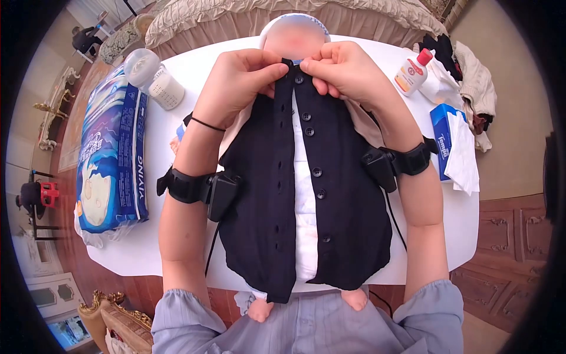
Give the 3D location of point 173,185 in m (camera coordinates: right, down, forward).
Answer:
(-0.123, 0.008, 0.175)

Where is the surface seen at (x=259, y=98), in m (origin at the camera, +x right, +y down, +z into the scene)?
(-0.031, -0.105, 0.222)

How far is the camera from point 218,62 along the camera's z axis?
0.155 meters

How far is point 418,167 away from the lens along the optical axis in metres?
0.174

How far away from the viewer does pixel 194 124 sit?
15.7cm

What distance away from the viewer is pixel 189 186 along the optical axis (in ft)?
0.584

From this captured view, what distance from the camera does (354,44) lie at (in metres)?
0.145

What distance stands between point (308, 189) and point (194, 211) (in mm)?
143

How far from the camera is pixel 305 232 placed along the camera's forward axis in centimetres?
18.2

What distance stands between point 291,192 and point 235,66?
146 mm

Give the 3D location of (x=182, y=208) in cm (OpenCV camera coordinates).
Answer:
(-12.1, 3.6, 18.9)

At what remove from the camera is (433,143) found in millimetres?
154

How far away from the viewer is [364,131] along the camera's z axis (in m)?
0.240

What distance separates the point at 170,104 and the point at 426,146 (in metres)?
0.444

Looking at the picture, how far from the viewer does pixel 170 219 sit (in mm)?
186
